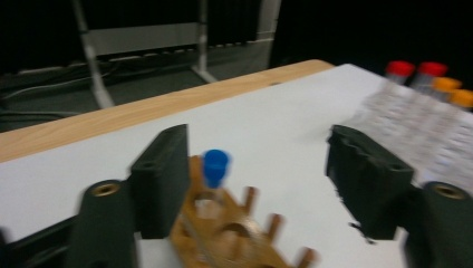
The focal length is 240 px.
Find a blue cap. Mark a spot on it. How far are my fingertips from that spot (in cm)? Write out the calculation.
Where the fingertips would meet: at (257, 150), depth ≈ 11.4 cm
Blue cap: at (215, 156), depth ≈ 14.1 cm
Ahead = object depth - fingertip depth = 14.1 - 11.4 = 2.7 cm
Right of the fingertips ≈ -2.2 cm
Down from the fingertips ≈ 0.6 cm
Straight-line distance = √(ahead² + right² + down²) = √(2.7² + (-2.2)² + 0.6²) = 3.5 cm
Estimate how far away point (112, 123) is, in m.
0.381
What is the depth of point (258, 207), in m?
0.261
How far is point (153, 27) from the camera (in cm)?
157.6
